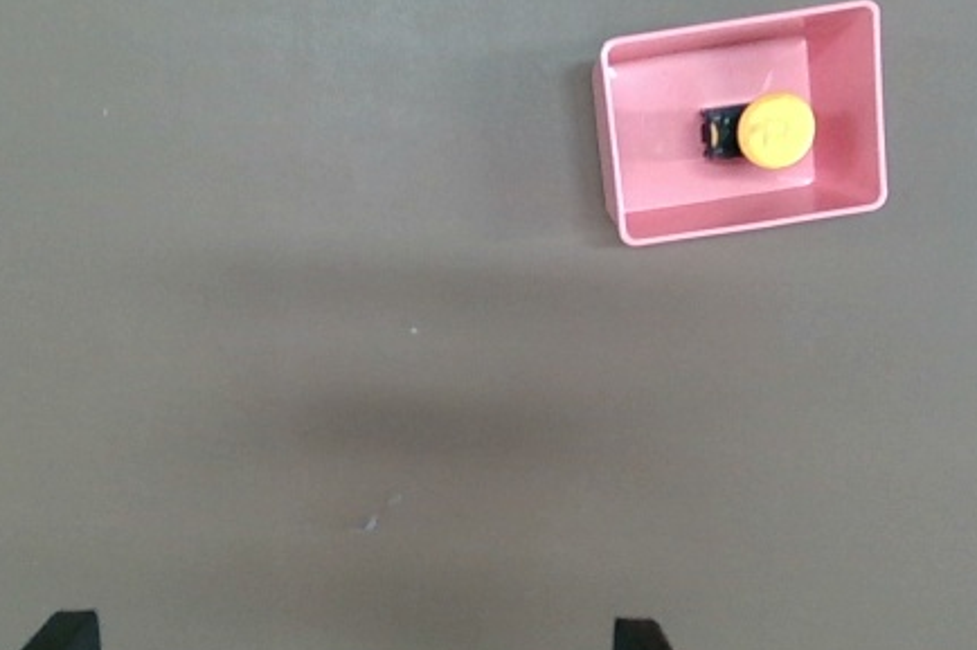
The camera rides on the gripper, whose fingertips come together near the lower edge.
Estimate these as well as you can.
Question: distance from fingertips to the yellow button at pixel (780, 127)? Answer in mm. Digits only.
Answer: 379

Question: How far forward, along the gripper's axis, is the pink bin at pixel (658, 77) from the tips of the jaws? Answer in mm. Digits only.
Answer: 375

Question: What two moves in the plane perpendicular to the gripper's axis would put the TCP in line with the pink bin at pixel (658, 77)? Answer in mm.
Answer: right by 155; up by 164

